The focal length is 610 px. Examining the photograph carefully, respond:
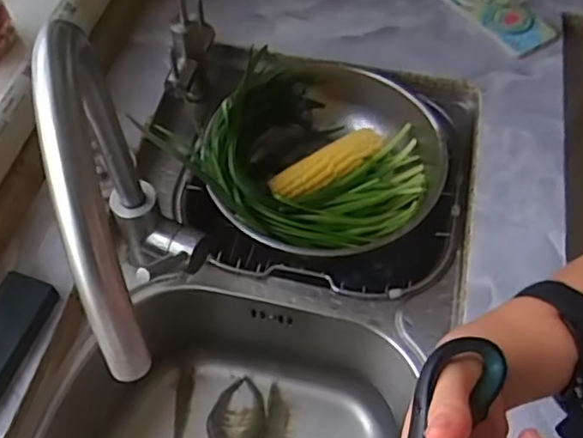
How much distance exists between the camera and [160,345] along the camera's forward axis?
0.764 meters

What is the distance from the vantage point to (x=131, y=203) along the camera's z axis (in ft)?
1.895

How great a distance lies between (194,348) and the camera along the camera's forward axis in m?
0.763

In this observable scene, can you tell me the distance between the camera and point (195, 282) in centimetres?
66.3

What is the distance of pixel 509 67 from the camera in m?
0.790

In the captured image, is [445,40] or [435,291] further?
[445,40]

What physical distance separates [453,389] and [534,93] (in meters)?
0.577

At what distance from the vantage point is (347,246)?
656 millimetres

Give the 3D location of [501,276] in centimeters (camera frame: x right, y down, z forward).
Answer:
(21.8, 5.9, 63.9)

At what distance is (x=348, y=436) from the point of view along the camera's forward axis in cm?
73.3

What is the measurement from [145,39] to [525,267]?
1.882ft

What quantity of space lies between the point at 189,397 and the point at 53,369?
0.684 feet

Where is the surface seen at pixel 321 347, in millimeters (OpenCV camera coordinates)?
(35, 156, 743)

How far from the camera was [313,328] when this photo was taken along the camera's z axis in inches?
28.97

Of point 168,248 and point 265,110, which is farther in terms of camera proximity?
point 265,110

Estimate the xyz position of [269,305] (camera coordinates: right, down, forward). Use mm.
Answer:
(-25, 95, 672)

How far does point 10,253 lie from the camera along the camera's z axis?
0.620m

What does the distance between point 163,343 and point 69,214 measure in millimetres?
498

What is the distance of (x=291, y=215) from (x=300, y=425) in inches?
10.45

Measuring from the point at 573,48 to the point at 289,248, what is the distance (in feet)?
1.855
